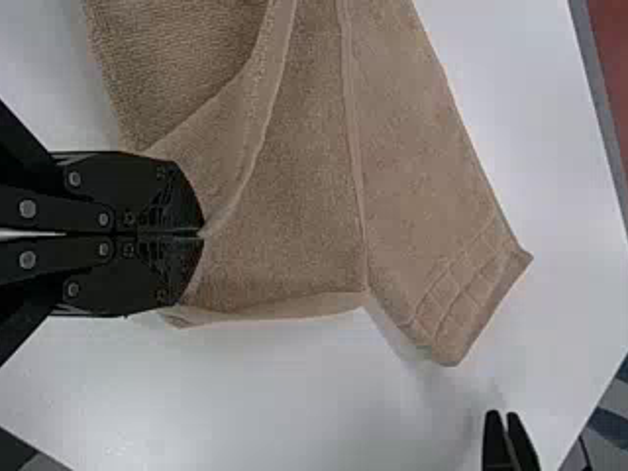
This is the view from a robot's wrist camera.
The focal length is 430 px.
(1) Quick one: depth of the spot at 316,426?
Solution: about 0.345 meters
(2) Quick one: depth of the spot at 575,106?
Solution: about 0.466 meters
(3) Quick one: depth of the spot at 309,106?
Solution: about 0.290 meters
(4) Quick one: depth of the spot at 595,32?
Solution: about 1.881 meters
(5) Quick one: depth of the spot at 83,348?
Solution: about 0.253 meters
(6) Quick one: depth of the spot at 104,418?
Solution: about 0.264 meters
